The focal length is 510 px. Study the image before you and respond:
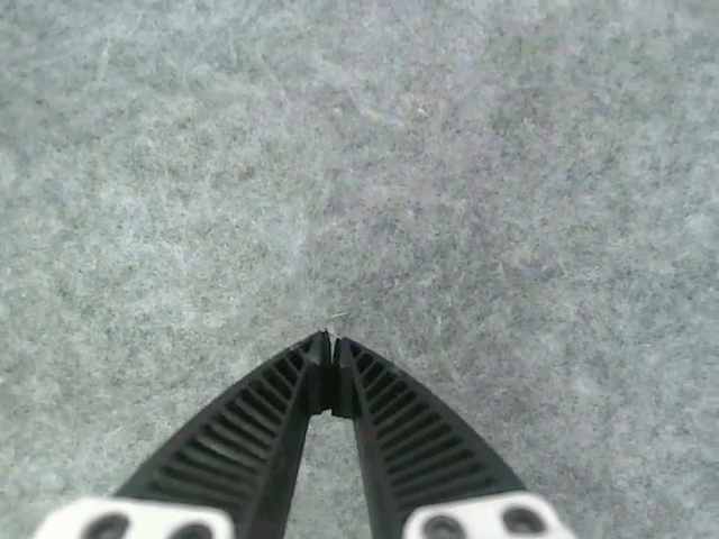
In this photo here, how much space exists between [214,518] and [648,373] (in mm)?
142

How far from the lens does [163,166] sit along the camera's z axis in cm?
17.4

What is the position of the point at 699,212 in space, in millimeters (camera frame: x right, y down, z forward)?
(113, -17, 167)

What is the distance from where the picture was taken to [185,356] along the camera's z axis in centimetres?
16.2

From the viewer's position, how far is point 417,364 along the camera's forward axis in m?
0.160

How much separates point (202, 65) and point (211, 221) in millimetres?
56

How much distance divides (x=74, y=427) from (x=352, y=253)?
10.2 centimetres

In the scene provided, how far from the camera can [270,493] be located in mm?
84

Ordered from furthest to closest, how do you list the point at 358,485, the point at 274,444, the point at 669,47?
the point at 669,47
the point at 358,485
the point at 274,444

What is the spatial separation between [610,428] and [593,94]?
110 mm

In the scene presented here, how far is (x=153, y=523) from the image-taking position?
68 mm

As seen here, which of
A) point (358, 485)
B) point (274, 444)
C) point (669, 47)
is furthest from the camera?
point (669, 47)

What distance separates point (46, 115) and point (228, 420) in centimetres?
14.1

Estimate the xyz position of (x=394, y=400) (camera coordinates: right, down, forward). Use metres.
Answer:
(0.008, 0.028, 0.104)

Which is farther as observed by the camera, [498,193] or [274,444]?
[498,193]

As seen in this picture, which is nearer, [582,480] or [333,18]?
[582,480]

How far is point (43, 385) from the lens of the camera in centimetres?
16.1

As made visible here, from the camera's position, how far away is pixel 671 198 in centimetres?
16.9

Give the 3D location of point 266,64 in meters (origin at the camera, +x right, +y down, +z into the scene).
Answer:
(-0.031, -0.069, 0.179)

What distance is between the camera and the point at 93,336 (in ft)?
0.540

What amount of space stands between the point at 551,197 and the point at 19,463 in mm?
188

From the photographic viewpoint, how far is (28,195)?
0.172m
